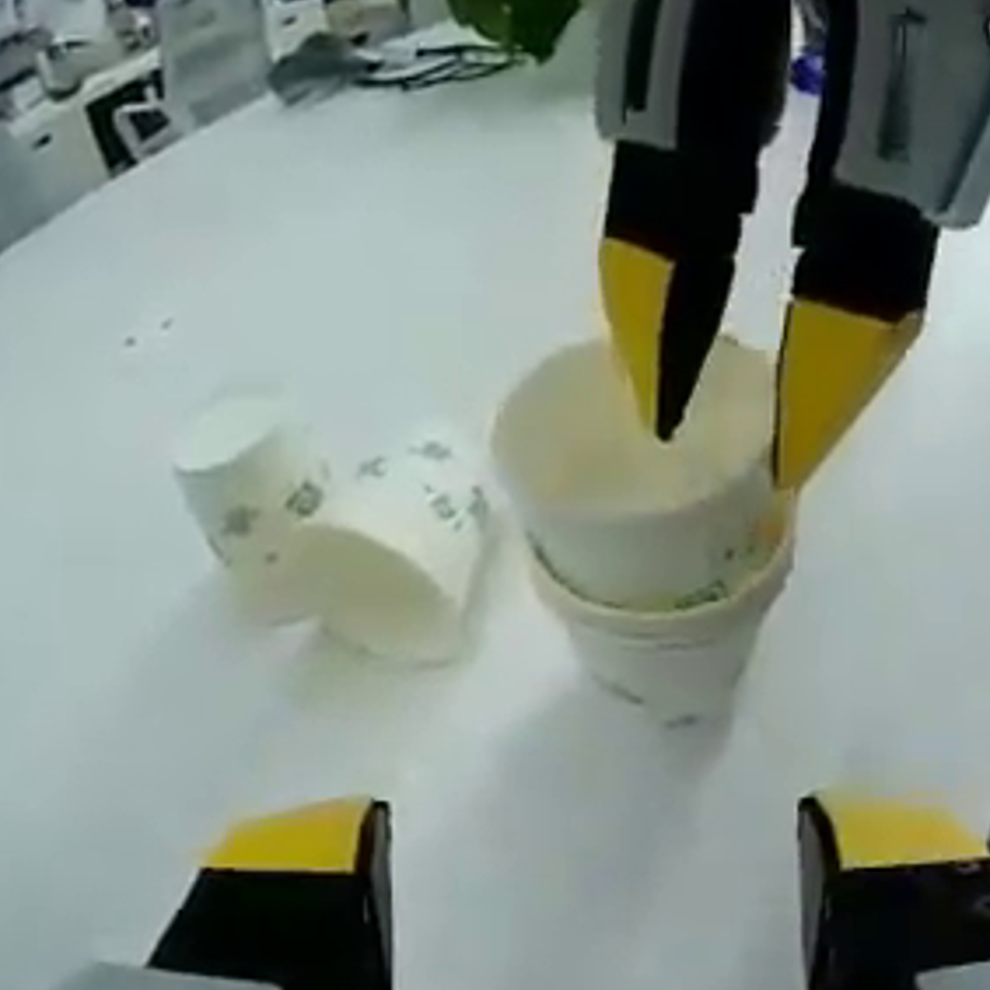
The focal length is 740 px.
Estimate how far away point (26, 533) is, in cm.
35.9
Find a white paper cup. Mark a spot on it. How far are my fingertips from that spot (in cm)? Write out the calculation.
Where the fingertips would meet: pixel (572, 748), depth ≈ 12.4 cm
White paper cup: pixel (634, 522), depth ≈ 16.5 cm
Ahead = object depth - fingertip depth = 16.5 - 12.4 = 4.1 cm
Right of the fingertips ≈ 1.3 cm
Down from the fingertips ≈ -3.7 cm
Distance = sqrt(ahead^2 + right^2 + down^2) = sqrt(4.1^2 + 1.3^2 + (-3.7)^2) = 5.7 cm
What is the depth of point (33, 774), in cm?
24.4
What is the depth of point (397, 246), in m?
0.542
